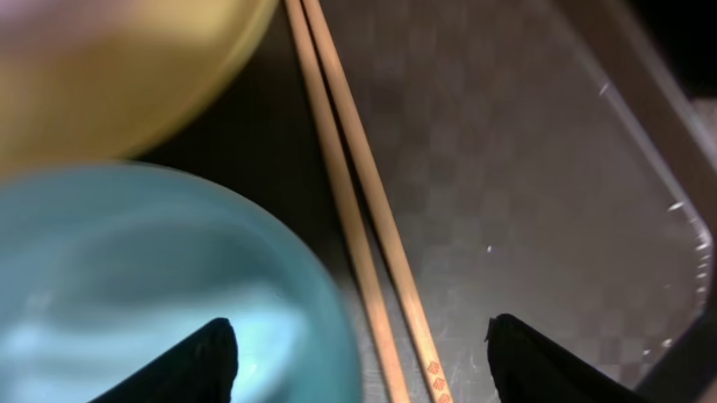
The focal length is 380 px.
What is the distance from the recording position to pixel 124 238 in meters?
0.125

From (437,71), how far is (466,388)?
13.0cm

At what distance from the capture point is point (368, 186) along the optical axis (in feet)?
0.475

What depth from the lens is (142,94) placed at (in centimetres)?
12.4

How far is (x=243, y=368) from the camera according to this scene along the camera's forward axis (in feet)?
0.446

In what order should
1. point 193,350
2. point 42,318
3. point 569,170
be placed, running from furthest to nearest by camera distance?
point 569,170 → point 42,318 → point 193,350

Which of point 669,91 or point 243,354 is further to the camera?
point 669,91

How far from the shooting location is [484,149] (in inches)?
6.04

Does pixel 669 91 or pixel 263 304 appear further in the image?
pixel 669 91

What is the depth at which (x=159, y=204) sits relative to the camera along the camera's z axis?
12.6 centimetres

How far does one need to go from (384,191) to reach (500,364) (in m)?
0.075

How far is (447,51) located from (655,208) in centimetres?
12.0

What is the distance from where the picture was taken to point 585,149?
0.163 meters

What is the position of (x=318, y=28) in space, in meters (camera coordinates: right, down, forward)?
(-0.014, -0.063, 0.137)

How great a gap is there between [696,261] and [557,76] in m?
0.112

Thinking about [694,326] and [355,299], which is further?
[694,326]

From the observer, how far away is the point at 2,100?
119 millimetres

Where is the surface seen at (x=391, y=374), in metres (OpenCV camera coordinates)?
(0.013, 0.068, 0.148)

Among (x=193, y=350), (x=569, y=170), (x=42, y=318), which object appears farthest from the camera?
(x=569, y=170)

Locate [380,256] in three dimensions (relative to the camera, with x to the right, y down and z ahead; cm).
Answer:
(0.9, 2.1, 14.7)

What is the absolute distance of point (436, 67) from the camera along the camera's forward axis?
148mm

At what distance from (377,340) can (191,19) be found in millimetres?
135
